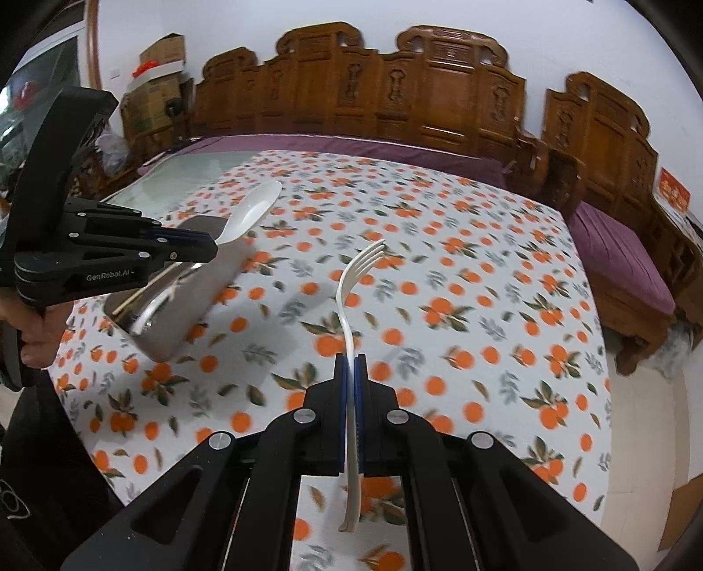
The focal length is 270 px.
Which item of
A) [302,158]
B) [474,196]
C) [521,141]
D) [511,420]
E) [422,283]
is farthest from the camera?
[521,141]

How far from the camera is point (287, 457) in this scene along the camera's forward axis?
0.062 metres

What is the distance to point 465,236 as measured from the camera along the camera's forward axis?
1.314ft

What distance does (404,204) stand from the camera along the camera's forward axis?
46.6 cm

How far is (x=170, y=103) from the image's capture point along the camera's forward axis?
117.9cm

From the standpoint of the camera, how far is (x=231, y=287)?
328 mm

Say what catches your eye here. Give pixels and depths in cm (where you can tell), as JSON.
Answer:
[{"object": "tablecloth", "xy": [461, 262], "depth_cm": 35.7}, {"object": "white fork", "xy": [351, 282]}]

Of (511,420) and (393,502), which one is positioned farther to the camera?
(511,420)

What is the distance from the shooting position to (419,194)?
0.496 meters

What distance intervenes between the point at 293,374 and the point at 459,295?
214mm

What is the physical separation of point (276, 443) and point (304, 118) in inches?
60.89

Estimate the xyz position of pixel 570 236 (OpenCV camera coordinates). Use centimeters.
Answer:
(47.1, -12.7, 42.5)

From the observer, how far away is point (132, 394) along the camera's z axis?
0.219m

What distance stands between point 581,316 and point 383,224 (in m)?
0.344

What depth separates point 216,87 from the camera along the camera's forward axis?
1.276 m

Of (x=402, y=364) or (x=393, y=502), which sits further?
(x=402, y=364)

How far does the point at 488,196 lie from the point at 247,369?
565 mm

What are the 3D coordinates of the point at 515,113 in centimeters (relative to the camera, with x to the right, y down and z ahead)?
(72.9, -80.5, 81.8)
